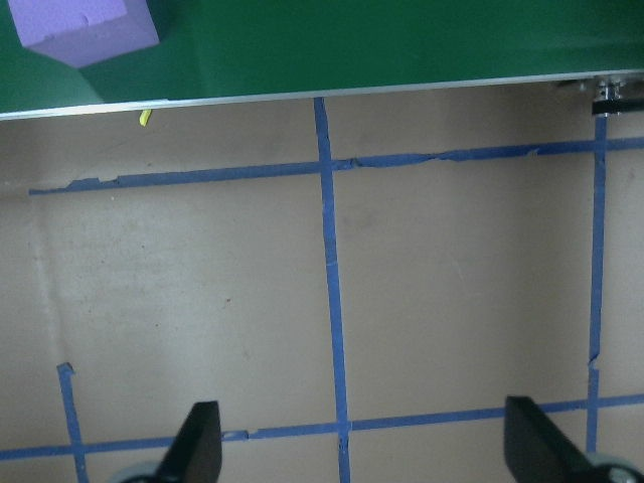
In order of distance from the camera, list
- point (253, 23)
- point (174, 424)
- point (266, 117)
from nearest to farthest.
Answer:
point (253, 23) → point (266, 117) → point (174, 424)

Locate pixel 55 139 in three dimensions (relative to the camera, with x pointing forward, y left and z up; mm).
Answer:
(389, 226, 85)

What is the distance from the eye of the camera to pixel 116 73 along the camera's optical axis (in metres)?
0.309

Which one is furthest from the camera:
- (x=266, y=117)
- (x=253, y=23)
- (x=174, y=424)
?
(x=174, y=424)

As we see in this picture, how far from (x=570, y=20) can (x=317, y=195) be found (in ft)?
0.739

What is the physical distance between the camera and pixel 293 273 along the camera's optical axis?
41.6cm

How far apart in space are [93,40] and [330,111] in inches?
7.21

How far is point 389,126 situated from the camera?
1.307 feet

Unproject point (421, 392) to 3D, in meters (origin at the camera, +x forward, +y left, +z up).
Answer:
(0.440, -0.090, -0.144)

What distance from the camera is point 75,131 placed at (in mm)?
388

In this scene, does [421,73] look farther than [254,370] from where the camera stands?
No

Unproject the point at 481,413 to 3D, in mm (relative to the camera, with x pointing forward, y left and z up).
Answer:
(445, -149, -165)

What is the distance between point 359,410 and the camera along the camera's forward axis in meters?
0.440

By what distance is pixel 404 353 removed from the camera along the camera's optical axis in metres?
0.433

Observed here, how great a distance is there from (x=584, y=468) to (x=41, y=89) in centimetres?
35.5

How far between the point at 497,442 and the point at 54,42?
1.601 feet

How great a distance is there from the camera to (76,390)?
0.426 meters

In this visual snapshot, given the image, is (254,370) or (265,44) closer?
(265,44)

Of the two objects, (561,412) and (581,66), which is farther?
(561,412)

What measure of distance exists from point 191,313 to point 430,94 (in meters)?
0.283

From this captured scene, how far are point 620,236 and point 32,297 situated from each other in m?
0.530

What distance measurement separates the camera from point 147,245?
16.01 inches

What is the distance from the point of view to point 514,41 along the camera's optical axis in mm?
318
